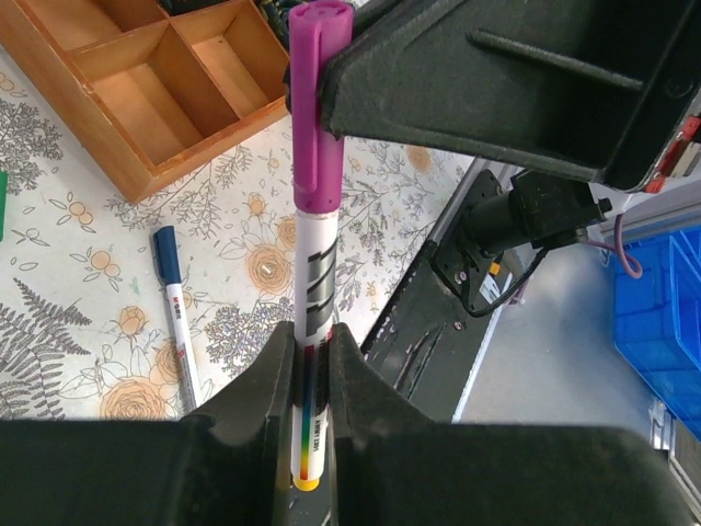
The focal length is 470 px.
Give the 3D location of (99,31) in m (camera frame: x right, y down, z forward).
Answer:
(-0.185, -0.171, 0.334)

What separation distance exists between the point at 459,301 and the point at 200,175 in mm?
308

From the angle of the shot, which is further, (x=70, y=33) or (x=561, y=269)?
(x=561, y=269)

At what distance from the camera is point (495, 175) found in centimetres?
64.7

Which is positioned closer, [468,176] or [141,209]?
[141,209]

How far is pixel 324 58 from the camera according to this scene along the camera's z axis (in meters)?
0.090

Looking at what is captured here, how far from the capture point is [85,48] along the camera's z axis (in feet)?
0.923

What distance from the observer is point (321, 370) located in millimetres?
123

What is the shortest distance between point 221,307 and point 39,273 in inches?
4.72

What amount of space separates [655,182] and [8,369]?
1.006 ft

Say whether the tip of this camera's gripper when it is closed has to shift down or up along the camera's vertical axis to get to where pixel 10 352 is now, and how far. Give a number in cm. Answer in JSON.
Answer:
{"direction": "down", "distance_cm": 2.9}

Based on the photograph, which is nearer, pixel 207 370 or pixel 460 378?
pixel 207 370

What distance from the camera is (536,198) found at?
1.590ft

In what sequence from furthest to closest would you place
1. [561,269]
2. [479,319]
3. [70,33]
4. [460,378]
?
[561,269], [479,319], [460,378], [70,33]

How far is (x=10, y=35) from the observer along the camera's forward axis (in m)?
0.279

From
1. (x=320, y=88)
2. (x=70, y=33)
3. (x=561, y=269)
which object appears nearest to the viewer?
(x=320, y=88)

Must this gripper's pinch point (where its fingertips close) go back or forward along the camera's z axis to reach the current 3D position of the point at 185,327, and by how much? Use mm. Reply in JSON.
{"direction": "forward", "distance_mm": 164}

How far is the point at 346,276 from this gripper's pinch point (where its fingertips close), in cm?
28.4

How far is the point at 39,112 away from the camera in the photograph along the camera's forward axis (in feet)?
0.967

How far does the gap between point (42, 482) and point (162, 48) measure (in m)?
0.374

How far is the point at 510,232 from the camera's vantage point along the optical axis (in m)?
0.526

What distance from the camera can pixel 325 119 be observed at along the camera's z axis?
0.309ft

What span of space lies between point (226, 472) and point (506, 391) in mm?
547

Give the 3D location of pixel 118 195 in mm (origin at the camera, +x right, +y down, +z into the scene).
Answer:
(-160, -46, 315)

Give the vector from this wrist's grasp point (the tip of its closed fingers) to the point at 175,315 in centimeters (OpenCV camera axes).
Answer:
(-10.6, 1.4, 16.2)

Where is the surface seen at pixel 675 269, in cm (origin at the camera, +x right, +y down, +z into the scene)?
(53.9, 1.0, 81.4)

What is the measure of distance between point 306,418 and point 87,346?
213 mm
